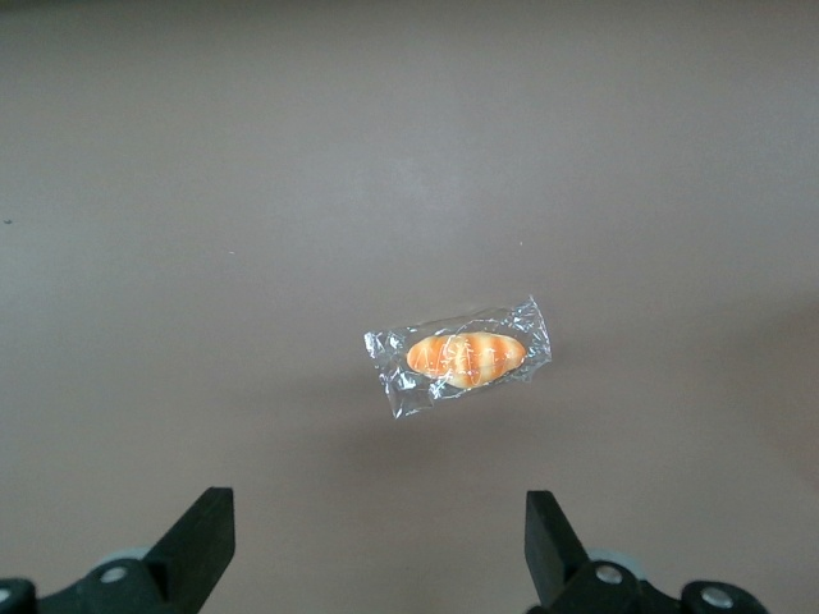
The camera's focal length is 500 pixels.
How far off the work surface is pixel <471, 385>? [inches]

About 0.7 inches

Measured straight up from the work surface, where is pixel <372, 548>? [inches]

About 0.0 inches

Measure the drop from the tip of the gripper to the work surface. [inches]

About 16.5 inches

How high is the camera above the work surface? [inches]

About 22.6 inches

